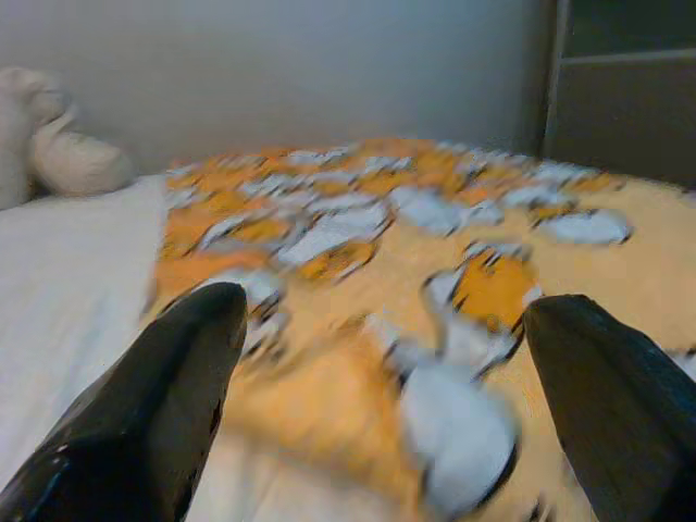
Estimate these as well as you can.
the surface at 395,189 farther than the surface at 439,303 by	387 mm
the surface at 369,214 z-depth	738 mm
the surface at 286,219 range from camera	757 mm
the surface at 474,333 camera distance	411 mm
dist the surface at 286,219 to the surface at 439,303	376 mm
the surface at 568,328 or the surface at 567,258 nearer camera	the surface at 568,328
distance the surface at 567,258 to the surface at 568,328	514 mm
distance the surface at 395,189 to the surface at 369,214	138 mm
